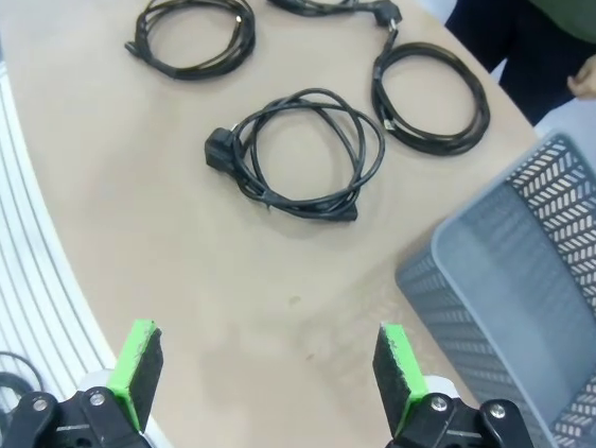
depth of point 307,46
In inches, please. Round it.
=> Around 18 inches.
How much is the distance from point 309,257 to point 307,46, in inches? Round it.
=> I'd say 11 inches.
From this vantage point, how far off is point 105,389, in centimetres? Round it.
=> Maybe 8 centimetres.
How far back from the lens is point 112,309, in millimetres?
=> Looks like 365 millimetres.
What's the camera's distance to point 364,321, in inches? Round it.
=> Depth: 15 inches.
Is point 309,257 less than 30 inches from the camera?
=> Yes
